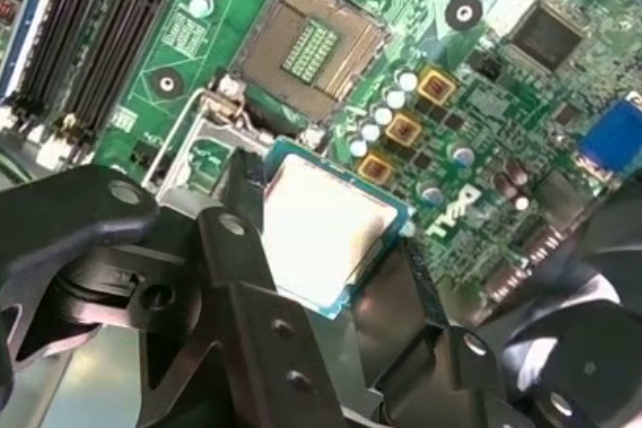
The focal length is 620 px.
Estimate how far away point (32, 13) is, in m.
0.190
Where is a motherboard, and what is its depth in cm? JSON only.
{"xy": [526, 131], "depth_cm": 23.2}
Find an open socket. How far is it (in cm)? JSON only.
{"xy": [313, 47], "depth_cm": 21.7}
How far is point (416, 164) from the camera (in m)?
0.239
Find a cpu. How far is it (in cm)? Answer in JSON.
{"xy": [329, 232], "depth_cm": 15.1}
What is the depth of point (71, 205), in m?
0.097
